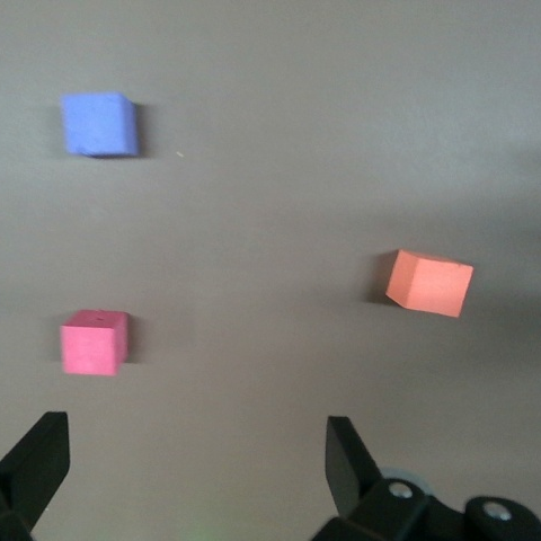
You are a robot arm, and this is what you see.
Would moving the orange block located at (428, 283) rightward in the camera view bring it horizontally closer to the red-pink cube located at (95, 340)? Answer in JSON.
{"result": "no"}
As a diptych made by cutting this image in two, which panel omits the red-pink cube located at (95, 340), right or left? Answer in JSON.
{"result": "right"}
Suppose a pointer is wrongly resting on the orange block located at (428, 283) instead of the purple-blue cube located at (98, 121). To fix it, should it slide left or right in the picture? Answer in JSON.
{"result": "left"}
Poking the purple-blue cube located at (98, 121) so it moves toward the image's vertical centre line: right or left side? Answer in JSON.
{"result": "left"}
